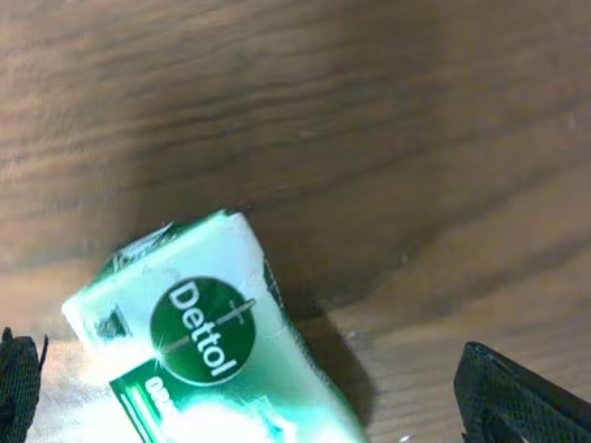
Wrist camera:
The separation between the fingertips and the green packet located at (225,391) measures 0.018 meters.
